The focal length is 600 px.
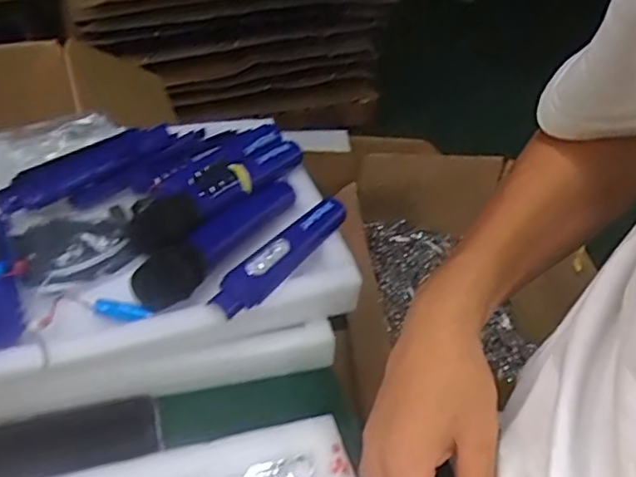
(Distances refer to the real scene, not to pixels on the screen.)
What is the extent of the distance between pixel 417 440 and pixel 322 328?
22.5 cm

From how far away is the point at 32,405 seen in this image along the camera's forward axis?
19.26 inches

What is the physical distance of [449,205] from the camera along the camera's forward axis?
3.868ft

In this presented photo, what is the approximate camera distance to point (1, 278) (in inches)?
19.41

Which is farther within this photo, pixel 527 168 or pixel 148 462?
pixel 148 462

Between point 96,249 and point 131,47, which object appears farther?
point 131,47

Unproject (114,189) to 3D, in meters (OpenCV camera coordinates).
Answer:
(-0.209, -0.051, 0.603)

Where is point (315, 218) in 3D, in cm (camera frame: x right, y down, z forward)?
(-0.2, -1.9, 55.9)

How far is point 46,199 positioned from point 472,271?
421mm

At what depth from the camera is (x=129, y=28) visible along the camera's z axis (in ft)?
6.104

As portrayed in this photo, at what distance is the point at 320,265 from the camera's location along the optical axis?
1.797ft

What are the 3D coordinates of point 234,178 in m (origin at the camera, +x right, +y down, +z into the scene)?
(-0.083, -0.059, 0.585)

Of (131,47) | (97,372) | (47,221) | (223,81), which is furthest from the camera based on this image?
(223,81)

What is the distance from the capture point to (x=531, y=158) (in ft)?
1.320

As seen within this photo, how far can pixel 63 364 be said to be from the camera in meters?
0.461

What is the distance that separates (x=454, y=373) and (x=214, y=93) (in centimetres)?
188.8

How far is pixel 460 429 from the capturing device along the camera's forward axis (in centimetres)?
33.1

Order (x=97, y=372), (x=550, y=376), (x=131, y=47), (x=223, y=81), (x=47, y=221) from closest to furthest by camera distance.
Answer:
(x=550, y=376) → (x=97, y=372) → (x=47, y=221) → (x=131, y=47) → (x=223, y=81)

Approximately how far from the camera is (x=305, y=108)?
2288 mm

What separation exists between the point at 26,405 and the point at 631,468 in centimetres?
44.1

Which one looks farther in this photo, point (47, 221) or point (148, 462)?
point (47, 221)

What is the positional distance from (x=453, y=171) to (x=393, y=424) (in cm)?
89.2

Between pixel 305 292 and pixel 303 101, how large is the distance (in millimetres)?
1844
